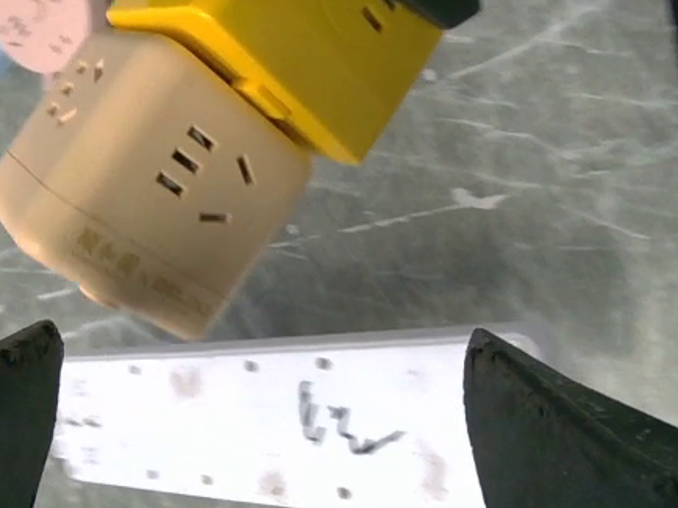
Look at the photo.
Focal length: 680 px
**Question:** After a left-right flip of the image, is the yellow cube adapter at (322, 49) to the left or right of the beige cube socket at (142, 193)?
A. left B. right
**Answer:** A

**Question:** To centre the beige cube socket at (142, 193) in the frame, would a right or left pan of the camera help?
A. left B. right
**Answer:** A

